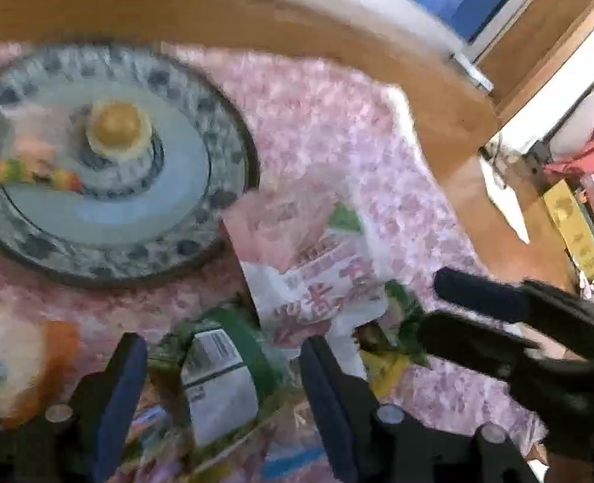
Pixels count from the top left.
<question>How far is pixel column 490, row 97 from me, looking through this camera?</question>
<answer>23.0 inches.</answer>
<question>Kindly provide the distance between pixel column 398, row 246 and pixel column 22, row 94.</question>
<answer>10.3 inches.</answer>
<question>From the camera, how far is pixel column 534, row 301?</question>
<answer>6.0 inches.</answer>
<question>From this vantage point, how far off is pixel column 264, row 278?</question>
<answer>5.7 inches.</answer>
<question>Now find how far pixel column 484, row 298 is from pixel column 264, row 278.</question>
<answer>4.4 inches.</answer>
<question>At what distance from the camera does pixel column 484, row 298 appear?</question>
<answer>6.5 inches.</answer>
